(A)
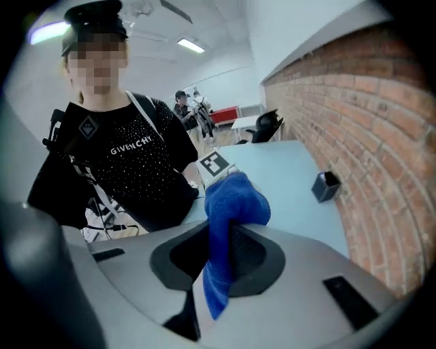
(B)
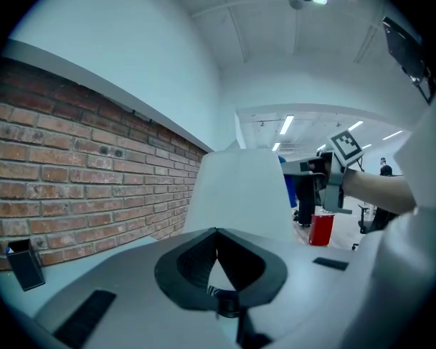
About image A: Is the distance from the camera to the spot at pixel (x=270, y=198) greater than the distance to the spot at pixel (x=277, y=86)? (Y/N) N.
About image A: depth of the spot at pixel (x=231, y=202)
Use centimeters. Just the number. 9.7
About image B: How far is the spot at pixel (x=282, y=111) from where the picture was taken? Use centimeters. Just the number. 141.0
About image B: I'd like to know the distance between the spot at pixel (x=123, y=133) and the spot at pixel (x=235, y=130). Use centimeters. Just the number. 121.0
